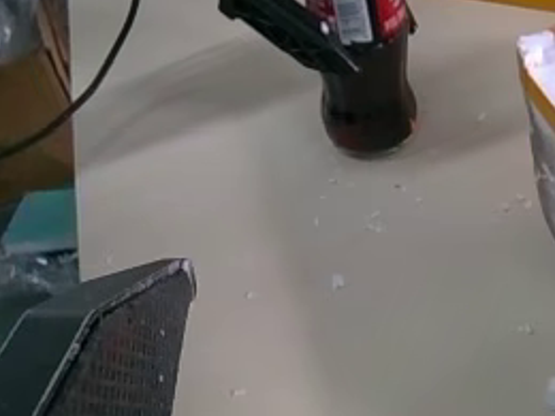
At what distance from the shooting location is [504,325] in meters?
0.370

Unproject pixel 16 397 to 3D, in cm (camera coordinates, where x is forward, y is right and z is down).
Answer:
(6.8, -2.0, 1.5)

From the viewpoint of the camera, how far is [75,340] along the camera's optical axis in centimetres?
7.4

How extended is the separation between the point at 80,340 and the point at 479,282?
1.109 feet

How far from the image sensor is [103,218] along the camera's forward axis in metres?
0.494

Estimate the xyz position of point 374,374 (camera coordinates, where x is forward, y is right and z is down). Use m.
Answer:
(0.369, 0.044, 0.074)

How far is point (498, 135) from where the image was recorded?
18.31 inches

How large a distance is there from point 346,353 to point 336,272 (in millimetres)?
51

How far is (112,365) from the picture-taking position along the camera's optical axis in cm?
7.7

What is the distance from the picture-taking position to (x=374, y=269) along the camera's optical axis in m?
0.414

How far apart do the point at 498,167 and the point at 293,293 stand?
131 millimetres

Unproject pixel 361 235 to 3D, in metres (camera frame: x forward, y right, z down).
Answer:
(0.433, 0.044, 0.014)

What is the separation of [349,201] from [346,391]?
12.1 centimetres

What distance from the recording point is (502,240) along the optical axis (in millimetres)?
407

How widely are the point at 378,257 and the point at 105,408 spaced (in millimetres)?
350

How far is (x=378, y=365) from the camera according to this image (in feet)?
1.220

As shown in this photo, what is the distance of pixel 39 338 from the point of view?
0.075 m

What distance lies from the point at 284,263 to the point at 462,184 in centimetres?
10.3
